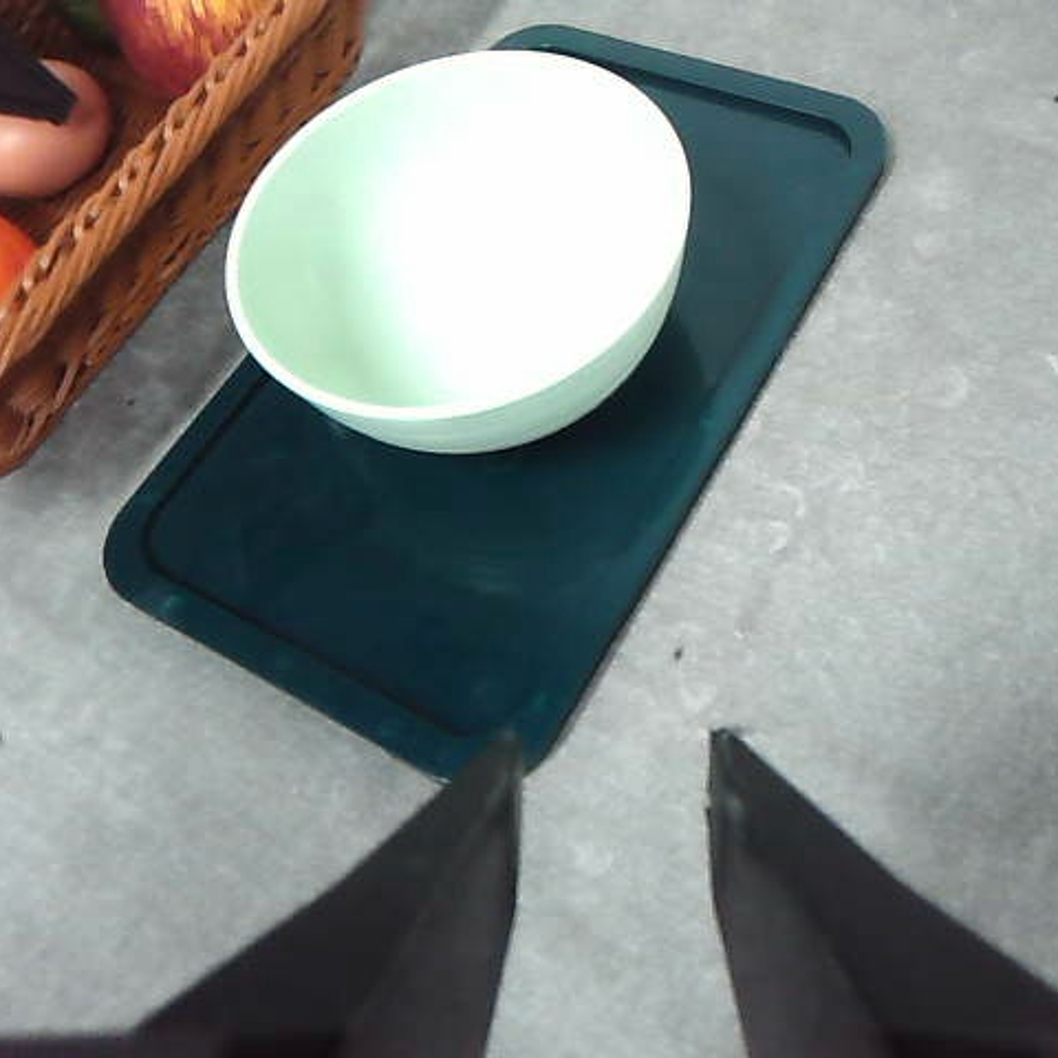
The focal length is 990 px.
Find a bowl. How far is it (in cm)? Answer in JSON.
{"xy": [452, 258], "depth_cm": 33.0}
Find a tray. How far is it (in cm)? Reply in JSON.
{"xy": [439, 600], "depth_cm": 29.5}
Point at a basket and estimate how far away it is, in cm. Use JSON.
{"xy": [124, 230], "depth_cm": 30.8}
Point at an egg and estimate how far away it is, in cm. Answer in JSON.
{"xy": [12, 155], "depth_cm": 35.8}
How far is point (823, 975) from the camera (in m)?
0.076
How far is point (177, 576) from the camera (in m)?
0.311
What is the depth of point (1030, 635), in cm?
26.9
